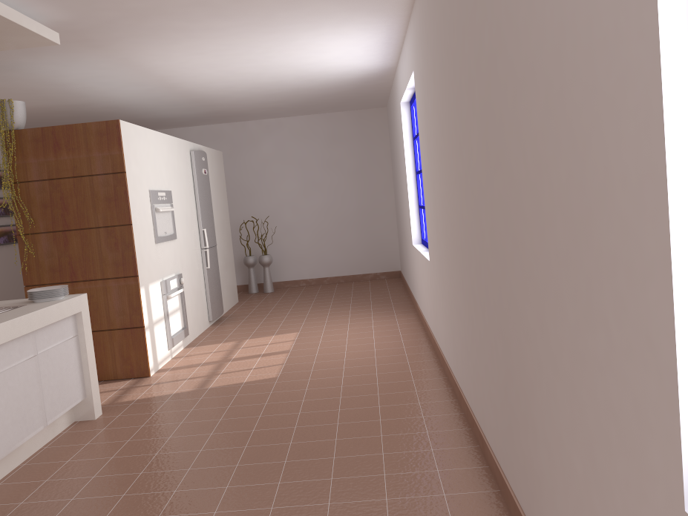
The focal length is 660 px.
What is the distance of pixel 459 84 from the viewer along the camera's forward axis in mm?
2832

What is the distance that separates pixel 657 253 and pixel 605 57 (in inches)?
15.0

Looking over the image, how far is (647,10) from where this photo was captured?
1.00 metres

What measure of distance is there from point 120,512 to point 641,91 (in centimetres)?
266

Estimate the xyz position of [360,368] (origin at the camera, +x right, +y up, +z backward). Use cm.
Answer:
(12, -81, -481)

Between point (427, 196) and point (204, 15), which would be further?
point (427, 196)

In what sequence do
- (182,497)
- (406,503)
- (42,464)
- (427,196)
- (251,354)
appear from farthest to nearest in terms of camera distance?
(251,354) → (427,196) → (42,464) → (182,497) → (406,503)

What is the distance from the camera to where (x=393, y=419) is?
12.0ft

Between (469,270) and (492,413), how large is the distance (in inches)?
25.8

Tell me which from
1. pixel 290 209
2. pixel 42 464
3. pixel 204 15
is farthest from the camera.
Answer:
pixel 290 209

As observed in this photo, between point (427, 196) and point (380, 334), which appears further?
point (380, 334)

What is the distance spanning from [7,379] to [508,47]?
9.34ft

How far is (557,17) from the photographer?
1.43m

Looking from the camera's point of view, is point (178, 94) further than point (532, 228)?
Yes

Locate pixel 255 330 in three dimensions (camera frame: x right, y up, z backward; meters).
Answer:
(-0.89, -0.73, -6.67)

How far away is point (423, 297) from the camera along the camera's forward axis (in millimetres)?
5938

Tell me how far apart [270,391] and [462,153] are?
228cm

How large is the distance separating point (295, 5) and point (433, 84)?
1.11 meters

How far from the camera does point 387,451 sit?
3.22 meters

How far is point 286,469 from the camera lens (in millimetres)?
3117

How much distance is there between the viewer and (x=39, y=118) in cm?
766

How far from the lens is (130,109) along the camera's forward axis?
24.9ft

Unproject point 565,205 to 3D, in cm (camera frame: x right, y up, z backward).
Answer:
(51, 12, -151)
